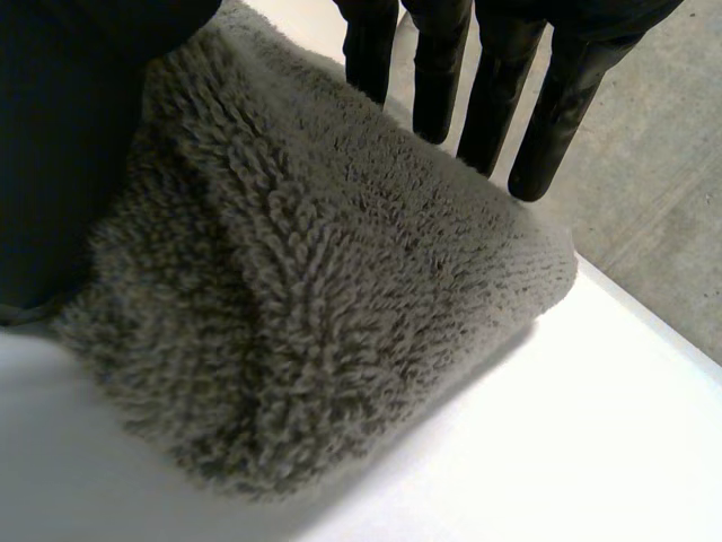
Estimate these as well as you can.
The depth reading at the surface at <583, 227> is 25.3 inches.
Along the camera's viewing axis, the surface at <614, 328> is 13.1 inches out.
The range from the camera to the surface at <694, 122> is 22.1 inches.
